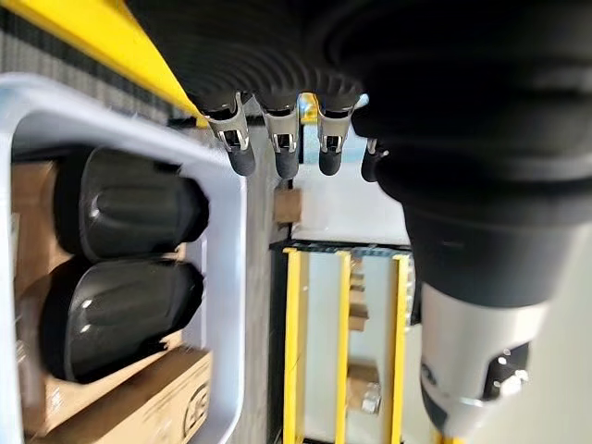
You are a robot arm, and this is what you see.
### For this image, determine the depth of the spot at pixel x=152, y=350.
40 centimeters

### For this image, determine the depth of the spot at pixel x=499, y=317.
6 centimeters

### For this image, determine the depth of the spot at pixel x=92, y=424.
33 centimeters

### For this image, determine the depth of the spot at pixel x=24, y=167.
31 centimeters

### For this image, determine the depth of the spot at pixel x=88, y=302.
32 centimeters

### For this image, determine the depth of the spot at pixel x=23, y=93.
23 centimeters

### In this picture, how far from the camera is the spot at pixel x=302, y=33?
6 centimeters

### Q: distance between the spot at pixel x=88, y=302 and the spot at pixel x=302, y=33?
37 centimeters

